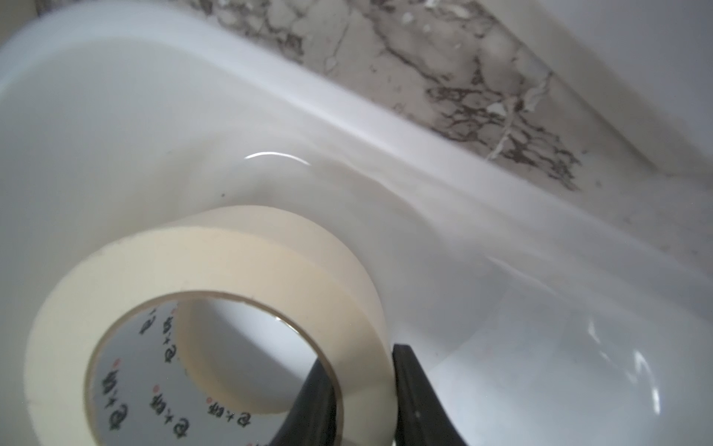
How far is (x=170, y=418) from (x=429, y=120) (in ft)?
0.482

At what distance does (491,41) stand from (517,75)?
1.6 cm

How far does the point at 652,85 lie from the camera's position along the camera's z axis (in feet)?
0.295

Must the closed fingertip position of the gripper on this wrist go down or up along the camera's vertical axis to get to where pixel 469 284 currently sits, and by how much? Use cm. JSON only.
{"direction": "up", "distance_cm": 2.6}

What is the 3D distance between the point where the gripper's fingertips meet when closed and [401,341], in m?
0.025

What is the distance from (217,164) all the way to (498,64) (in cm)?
11.9

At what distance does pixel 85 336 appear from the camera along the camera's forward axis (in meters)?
0.071

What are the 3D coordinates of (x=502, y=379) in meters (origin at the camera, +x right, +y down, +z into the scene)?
(0.064, 0.064, 0.109)

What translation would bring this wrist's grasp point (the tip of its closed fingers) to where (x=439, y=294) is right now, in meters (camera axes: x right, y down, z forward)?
(0.035, -0.022, 0.011)

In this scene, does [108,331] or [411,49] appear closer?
[108,331]

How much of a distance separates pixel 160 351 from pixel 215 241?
0.063m

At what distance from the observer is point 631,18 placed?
8.4cm

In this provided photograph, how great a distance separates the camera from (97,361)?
0.075m

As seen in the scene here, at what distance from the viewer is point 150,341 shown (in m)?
0.092

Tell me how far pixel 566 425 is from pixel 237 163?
176mm

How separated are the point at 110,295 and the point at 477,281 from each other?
124mm

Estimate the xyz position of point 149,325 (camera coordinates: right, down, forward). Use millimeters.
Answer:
(-75, 35, 90)

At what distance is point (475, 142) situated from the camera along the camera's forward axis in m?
0.103

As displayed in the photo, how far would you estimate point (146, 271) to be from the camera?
0.069 m

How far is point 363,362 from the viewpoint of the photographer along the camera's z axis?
0.231 feet

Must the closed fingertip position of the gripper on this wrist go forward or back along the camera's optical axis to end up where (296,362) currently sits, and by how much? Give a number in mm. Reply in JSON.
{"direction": "forward", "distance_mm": 22}

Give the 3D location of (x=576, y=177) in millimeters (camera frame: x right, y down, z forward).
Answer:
(89, -17, 101)

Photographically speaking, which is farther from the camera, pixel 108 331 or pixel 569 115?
pixel 569 115

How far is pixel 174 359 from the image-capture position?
4.02 inches
